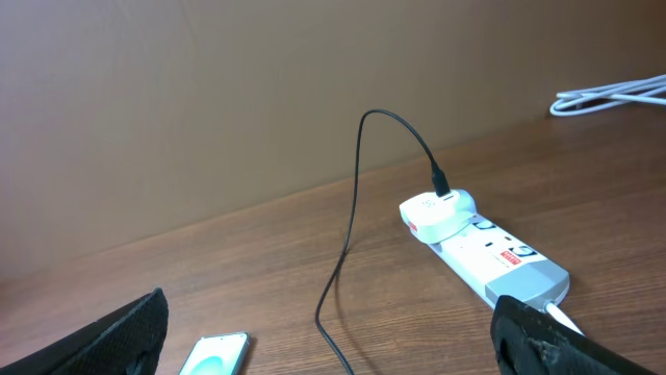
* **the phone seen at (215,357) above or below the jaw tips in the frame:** below
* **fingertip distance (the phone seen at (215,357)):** 30.7cm
